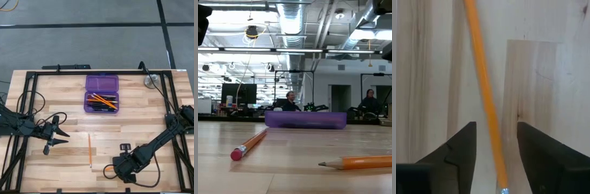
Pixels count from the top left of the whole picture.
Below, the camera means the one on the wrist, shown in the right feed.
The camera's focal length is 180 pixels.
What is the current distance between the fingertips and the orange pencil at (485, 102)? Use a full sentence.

From the fingertips, the distance to the orange pencil at (485, 102) comes to 32 millimetres.

